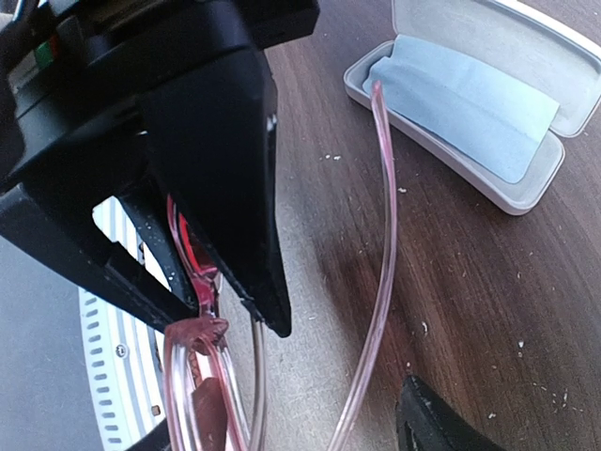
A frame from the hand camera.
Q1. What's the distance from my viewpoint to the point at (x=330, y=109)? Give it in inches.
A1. Roughly 9.2 inches.

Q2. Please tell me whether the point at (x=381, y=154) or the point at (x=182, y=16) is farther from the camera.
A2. I think the point at (x=381, y=154).

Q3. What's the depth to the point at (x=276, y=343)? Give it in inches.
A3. The point at (x=276, y=343) sits about 7.3 inches away.

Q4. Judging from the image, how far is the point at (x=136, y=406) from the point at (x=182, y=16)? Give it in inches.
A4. Looks like 9.9 inches.

